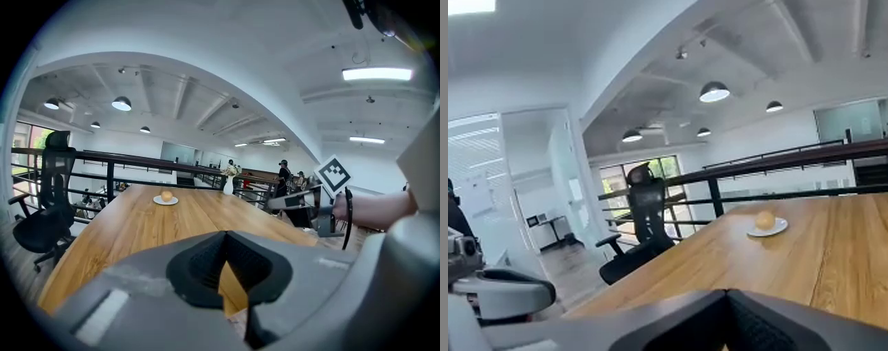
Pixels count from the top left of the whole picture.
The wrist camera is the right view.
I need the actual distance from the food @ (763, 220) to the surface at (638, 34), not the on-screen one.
around 196 cm
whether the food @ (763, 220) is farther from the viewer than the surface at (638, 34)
no
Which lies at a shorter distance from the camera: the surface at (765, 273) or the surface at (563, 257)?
the surface at (765, 273)
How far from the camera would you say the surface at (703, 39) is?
around 334 cm
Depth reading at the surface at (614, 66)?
around 207 cm
